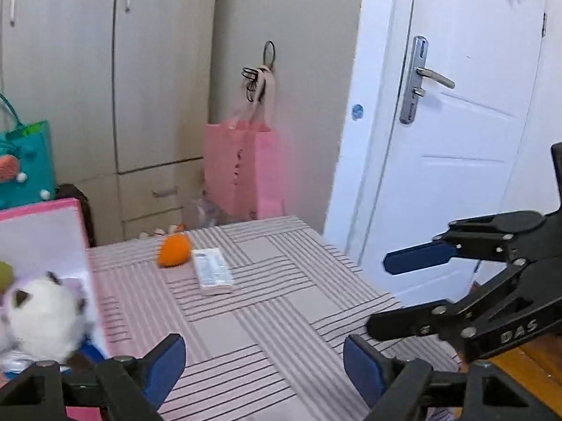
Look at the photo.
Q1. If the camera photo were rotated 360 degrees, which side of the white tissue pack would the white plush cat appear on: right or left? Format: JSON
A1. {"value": "left"}

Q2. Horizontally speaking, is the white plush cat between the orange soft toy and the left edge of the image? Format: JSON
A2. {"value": "yes"}

